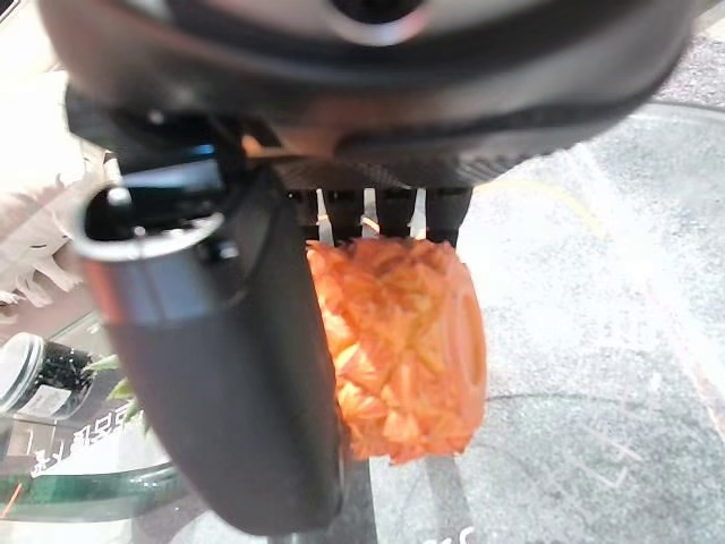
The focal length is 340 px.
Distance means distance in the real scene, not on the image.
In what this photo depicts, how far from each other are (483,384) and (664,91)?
2.261 ft

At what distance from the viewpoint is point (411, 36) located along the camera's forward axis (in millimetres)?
40

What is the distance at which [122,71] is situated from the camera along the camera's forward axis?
4.2 centimetres

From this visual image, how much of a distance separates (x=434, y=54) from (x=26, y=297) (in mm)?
637

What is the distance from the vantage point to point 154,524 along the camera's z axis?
249 mm

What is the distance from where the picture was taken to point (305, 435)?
6.7cm

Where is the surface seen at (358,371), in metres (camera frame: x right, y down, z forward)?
(-0.001, 0.025, 0.095)

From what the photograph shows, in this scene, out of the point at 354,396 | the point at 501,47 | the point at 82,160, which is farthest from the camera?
the point at 82,160

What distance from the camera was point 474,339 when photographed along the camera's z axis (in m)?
0.11

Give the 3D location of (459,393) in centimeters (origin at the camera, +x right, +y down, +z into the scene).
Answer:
(2.8, 3.2, 9.8)

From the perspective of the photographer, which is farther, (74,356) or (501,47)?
(74,356)

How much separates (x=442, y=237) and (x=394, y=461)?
0.08m

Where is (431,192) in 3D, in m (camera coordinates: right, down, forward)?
(0.022, -0.028, 0.107)

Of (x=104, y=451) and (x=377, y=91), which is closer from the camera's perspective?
(x=377, y=91)

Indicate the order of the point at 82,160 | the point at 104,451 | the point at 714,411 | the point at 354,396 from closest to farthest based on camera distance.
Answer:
the point at 354,396
the point at 714,411
the point at 104,451
the point at 82,160

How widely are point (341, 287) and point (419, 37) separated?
70mm

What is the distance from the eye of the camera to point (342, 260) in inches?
4.22

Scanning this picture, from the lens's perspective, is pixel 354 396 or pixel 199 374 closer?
pixel 199 374

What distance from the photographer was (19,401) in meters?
0.28

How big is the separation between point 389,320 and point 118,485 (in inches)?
12.27

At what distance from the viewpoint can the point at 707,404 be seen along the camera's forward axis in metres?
0.14

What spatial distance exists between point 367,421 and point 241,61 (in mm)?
83

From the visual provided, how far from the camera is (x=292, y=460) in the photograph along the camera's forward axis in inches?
2.64
